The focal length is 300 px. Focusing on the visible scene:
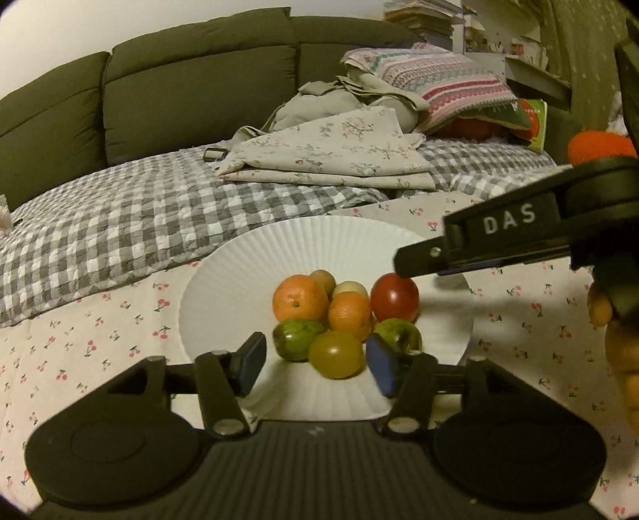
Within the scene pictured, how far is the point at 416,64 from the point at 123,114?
0.768 meters

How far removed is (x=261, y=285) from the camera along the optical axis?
9.89 inches

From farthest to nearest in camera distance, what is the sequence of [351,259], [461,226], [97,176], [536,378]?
[97,176] → [351,259] → [536,378] → [461,226]

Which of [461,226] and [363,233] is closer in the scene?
[461,226]

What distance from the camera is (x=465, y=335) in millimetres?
164

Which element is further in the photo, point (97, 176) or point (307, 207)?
point (97, 176)

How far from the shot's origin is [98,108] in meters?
0.596

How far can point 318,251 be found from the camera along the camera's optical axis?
279mm

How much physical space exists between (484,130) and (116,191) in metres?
0.780

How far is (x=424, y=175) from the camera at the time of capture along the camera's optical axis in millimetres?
398

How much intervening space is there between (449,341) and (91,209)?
446 mm

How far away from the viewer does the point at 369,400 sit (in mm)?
146

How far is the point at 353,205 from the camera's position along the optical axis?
0.351 meters

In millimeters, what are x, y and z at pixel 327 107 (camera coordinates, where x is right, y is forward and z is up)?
(24, 568, 341)

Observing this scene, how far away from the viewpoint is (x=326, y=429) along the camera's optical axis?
0.198 feet

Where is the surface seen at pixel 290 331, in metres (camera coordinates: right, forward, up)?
(-0.016, 0.182, -0.039)

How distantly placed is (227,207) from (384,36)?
0.939 meters

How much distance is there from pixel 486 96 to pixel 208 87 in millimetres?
689

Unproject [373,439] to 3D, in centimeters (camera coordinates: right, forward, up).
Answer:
(1.3, 5.6, -3.7)

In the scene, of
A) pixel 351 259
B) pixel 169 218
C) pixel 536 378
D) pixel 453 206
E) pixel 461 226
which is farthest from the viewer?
pixel 453 206

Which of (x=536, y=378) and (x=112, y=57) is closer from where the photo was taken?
(x=536, y=378)

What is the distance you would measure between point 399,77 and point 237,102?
1.388ft

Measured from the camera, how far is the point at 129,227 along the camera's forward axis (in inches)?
11.91
